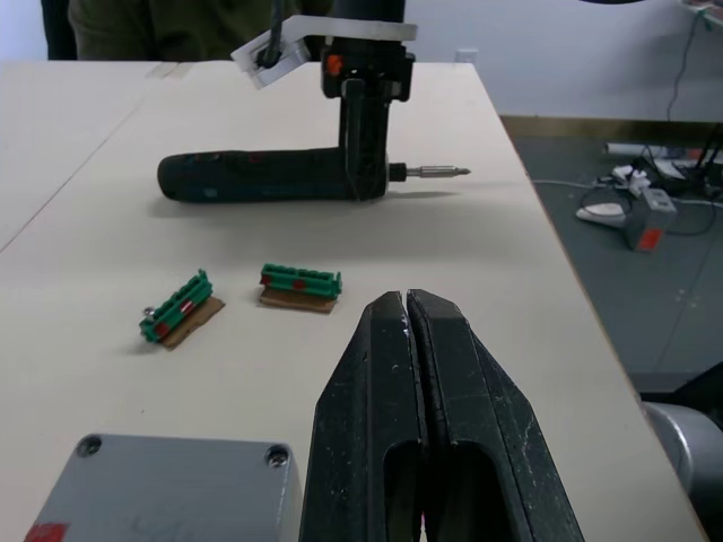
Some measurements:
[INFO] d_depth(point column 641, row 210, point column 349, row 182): 82 centimetres
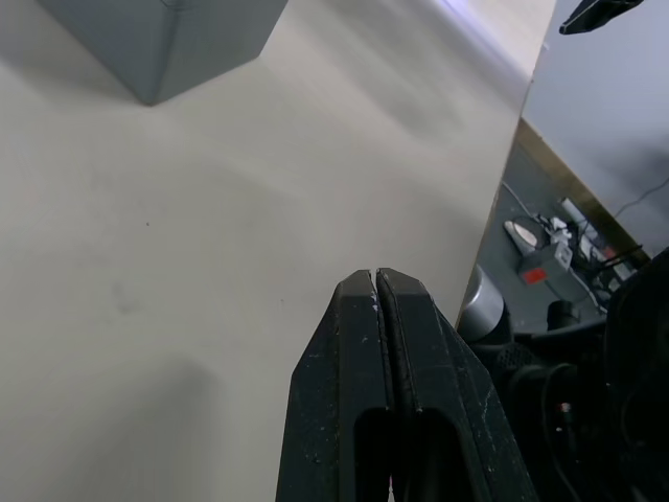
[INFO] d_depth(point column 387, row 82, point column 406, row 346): 20 centimetres
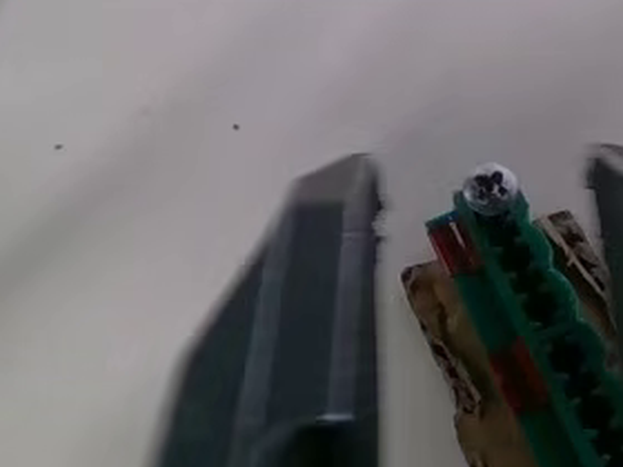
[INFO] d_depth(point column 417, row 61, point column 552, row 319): 3 centimetres
